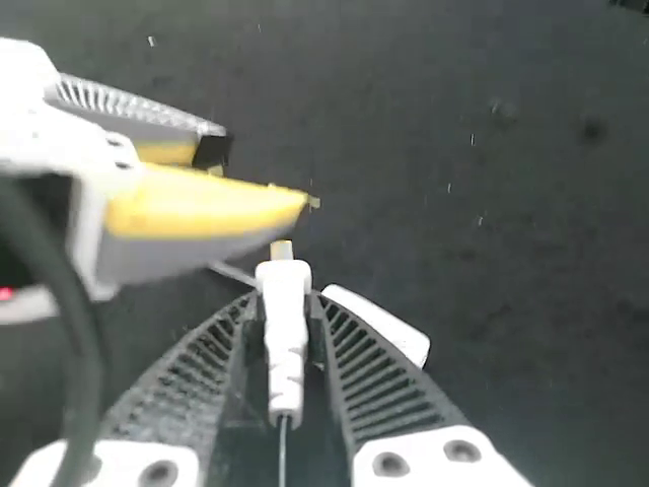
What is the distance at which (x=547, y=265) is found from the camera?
0.216 m

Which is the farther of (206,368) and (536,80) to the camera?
(536,80)

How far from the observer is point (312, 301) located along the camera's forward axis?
0.123 m

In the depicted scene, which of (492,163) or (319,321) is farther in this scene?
(492,163)

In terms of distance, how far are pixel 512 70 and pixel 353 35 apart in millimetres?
109

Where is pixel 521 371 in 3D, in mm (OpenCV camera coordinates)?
(83, 55, 188)

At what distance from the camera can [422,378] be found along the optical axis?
3.61 inches

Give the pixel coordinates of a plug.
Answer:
[283, 351]

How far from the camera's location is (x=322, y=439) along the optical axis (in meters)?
0.169

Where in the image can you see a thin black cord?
(283, 446)

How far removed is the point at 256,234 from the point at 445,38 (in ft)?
0.845

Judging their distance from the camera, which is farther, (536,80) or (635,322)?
(536,80)

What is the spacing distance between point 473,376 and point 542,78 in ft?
0.657

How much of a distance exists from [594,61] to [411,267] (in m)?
0.199

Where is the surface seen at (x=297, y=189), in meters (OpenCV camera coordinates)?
(-0.011, -0.026, 0.246)

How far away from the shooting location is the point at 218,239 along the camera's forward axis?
116mm

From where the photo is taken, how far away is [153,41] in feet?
1.082

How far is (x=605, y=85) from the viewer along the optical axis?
28.3 centimetres

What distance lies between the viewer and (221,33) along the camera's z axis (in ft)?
1.085
